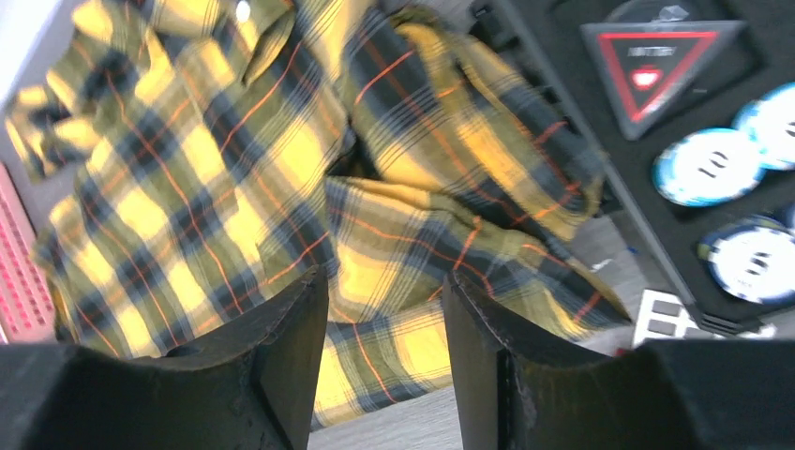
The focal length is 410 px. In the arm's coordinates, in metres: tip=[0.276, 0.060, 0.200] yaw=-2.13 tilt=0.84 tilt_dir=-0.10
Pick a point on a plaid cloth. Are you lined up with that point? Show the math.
Plaid cloth: pixel (219, 116)
Spot straight below the gripper: (476, 232)
Offset right in the picture ≈ -0.262 m
Offset up in the picture ≈ 0.093 m
Picture right, in the arm's axes = (cos(yaw), sin(yaw)) = (cos(-2.13), sin(-2.13)) = (-0.531, -0.848)
Picture up, in the arm's axes = (-sin(yaw), cos(yaw)) = (0.848, -0.531)
Move = offset right · picture right + offset up · picture up = -0.262 · (-0.531, -0.848) + 0.093 · (0.848, -0.531) = (0.218, 0.173) m
Goal = tip + move = (0.276, 0.060) + (0.218, 0.173) = (0.494, 0.233) m
Distance to move = √(0.218² + 0.173²) = 0.278 m
Lined up (within 0.02 m)? 0.278 ≥ 0.02, so no
